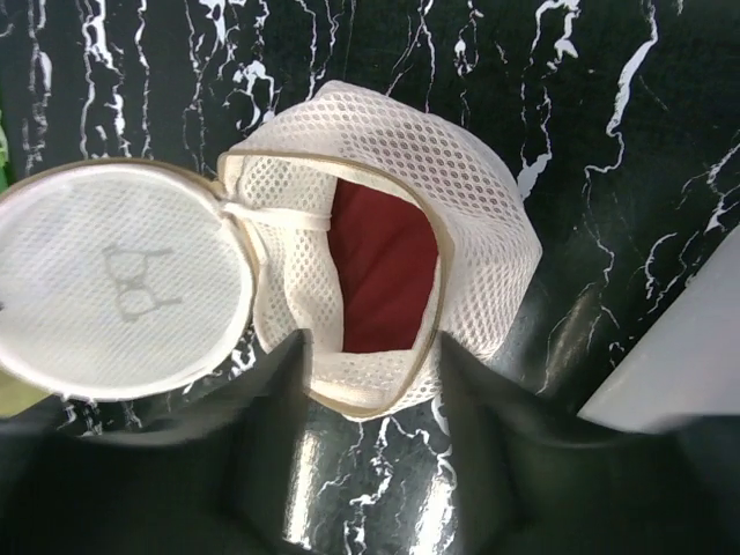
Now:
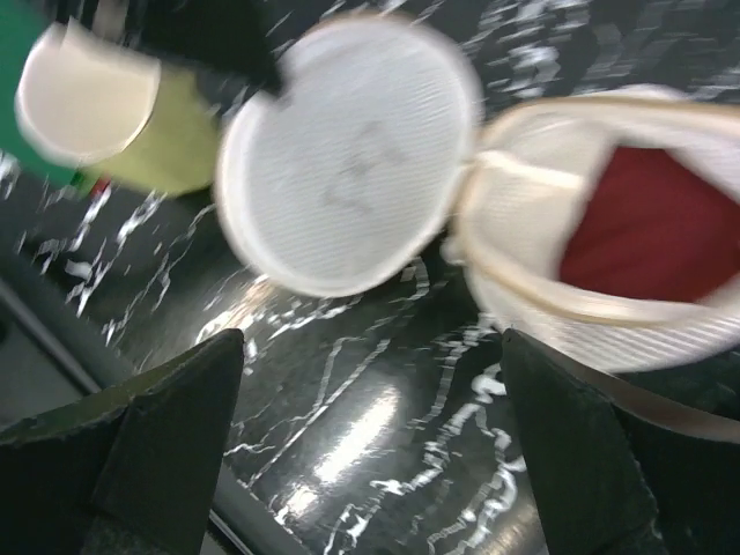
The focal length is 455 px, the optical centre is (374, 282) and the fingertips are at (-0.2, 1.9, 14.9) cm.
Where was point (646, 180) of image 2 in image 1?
[375, 195]
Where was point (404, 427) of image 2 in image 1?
[346, 455]
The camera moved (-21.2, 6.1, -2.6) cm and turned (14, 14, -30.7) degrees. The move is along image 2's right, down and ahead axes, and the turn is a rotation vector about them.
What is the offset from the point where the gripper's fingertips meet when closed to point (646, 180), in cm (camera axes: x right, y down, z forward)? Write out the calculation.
Same point in image 1: (375, 195)
Lens distortion: small
Corrected for the turn = (375, 195) rotated by (-14, -14, 30.7) degrees = (283, 285)
Disparity in x = 283 − 646 = -363 px
Pixels from centre = 283 − 374 = -91 px
Depth = (focal length × move right − pixels from centre × move ahead) ÷ disparity = (455 × (-21.2) − (-91) × (-2.6)) ÷ (-363) = (-9646 − 236.6) ÷ (-363) = -9882.6 ÷ (-363) = 27.2 cm
Right of the camera ≈ 16.5 cm
Down from the camera ≈ -6.2 cm
Offset = (right, down, depth) − fingertips = (16.5, -6.2, 27.2) − (-0.2, 1.9, 14.9) = (16.7, -8.1, 12.3) cm
Would the fingertips close on that exact spot? no
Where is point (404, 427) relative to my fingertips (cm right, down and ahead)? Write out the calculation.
Same point in image 1: (346, 455)
Lens distortion: small
Corrected for the turn = (346, 455) rotated by (-14, -14, 30.7) degrees = (85, 531)
Disparity in x = 85 − 404 = -319 px
Pixels from centre = 85 − 374 = -289 px
Depth = (focal length × move right − pixels from centre × move ahead) ÷ disparity = (455 × (-21.2) − (-289) × (-2.6)) ÷ (-319) = (-9646 − 751.4) ÷ (-319) = -10397.4 ÷ (-319) = 32.6 cm
Right of the camera = (x − centre x) × depth ÷ focal length = (404 − 374) × 32.6 ÷ 455 = 2.1 cm
Down from the camera = (y − centre y) × depth ÷ focal length = (427 − 282) × 32.6 ÷ 455 = 10.4 cm
Offset = (right, down, depth) − fingertips = (2.1, 10.4, 32.6) − (-0.2, 1.9, 14.9) = (2.3, 8.5, 17.7) cm
Would the fingertips close on that exact spot? no
